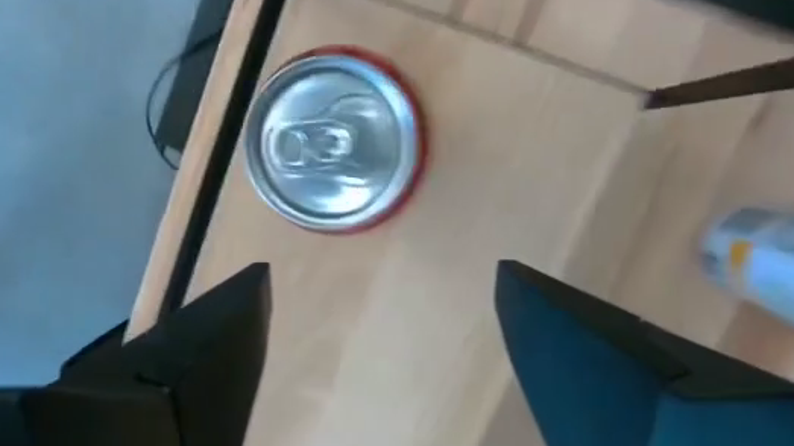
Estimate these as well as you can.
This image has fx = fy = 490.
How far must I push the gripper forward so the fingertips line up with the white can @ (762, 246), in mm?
128
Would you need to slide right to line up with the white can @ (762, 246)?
yes
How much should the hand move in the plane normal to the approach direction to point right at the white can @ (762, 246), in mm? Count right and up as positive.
202, -51
